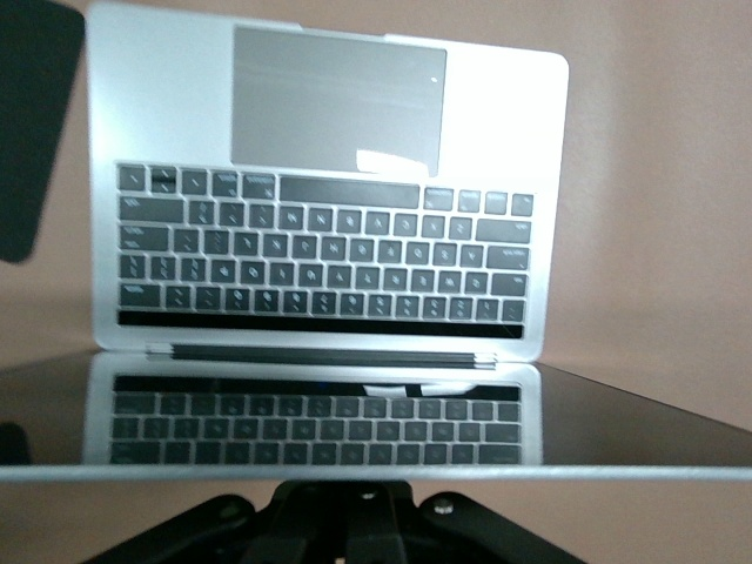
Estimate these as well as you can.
What 3D move in camera directions (left/right, up/down, forward/back) takes the laptop at pixel <324, 205> to the position of the keyboard at pixel <217, 241>? Give it in inches. Answer: left by 2.7 inches, then down by 0.9 inches, then back by 0.2 inches
If the gripper fingers can only open to 6 inches, is the keyboard at pixel <217, 241> narrow enough to fit between them? Answer: yes
